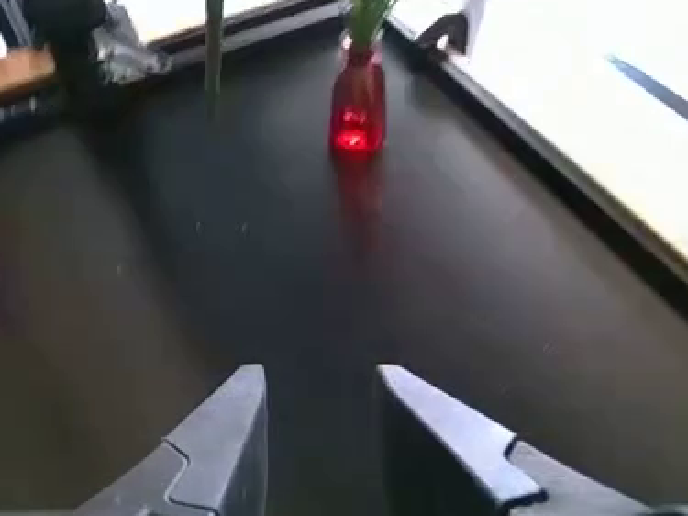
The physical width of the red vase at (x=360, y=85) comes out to 5.0cm.
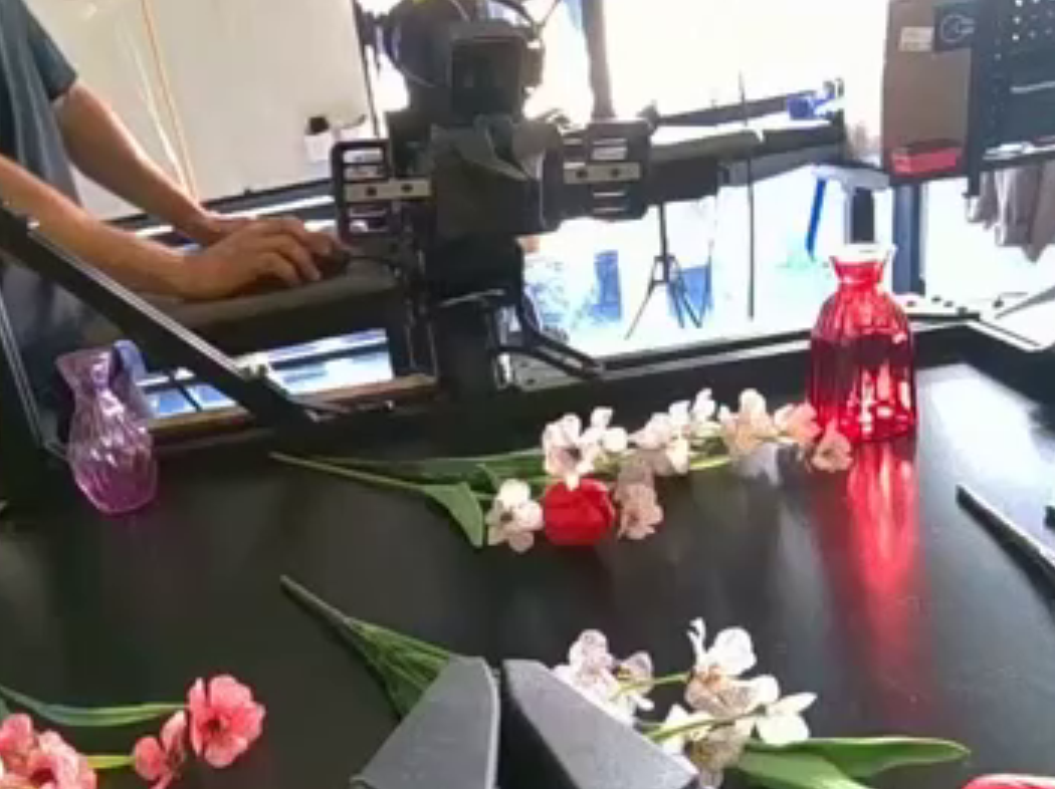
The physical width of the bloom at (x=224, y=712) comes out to 3.1cm.
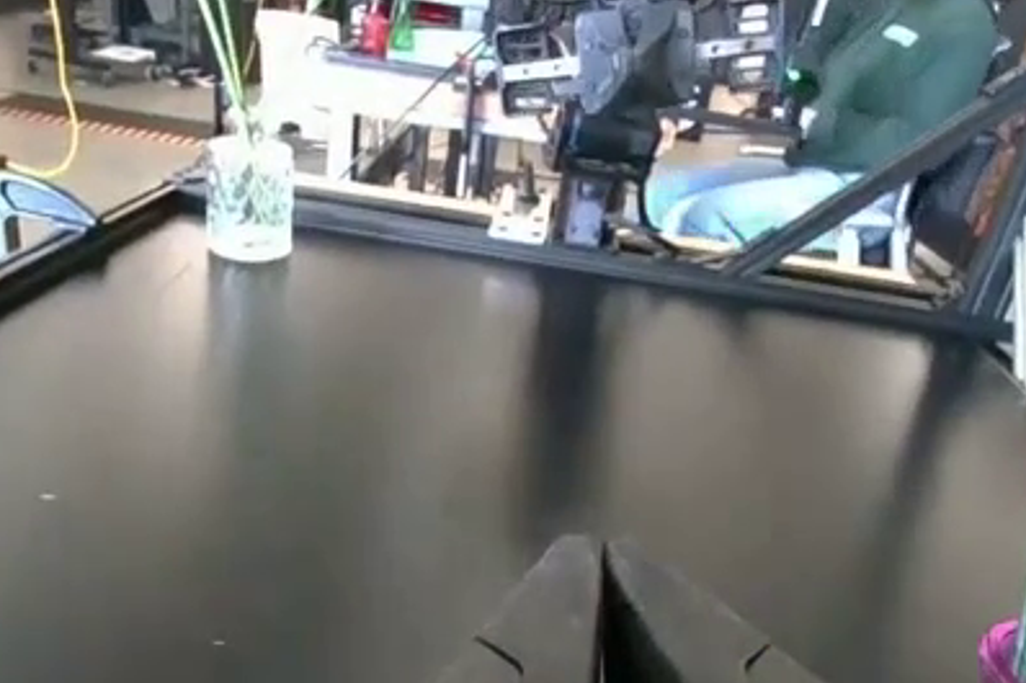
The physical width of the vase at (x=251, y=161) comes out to 6.3cm.
